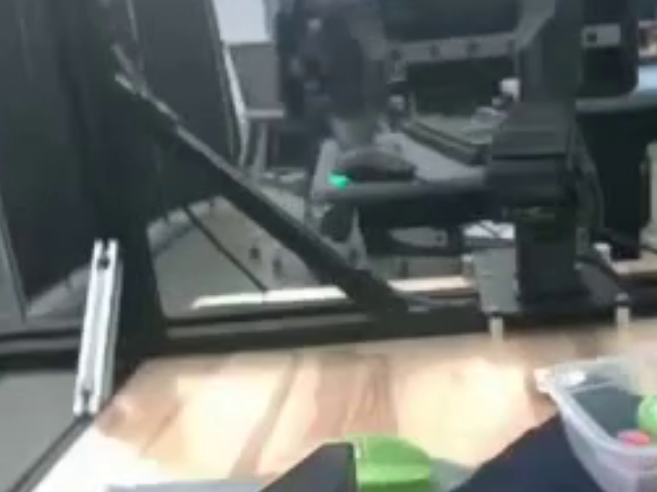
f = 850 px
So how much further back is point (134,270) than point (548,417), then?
7.8 inches more distance.
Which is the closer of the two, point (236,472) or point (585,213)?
I'd say point (236,472).
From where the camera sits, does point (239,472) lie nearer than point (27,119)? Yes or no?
yes
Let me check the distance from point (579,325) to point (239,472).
Somewhere around 12.7 inches.
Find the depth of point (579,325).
That's 27.3 inches.
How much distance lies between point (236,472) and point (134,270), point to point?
Looks like 10.4 inches.
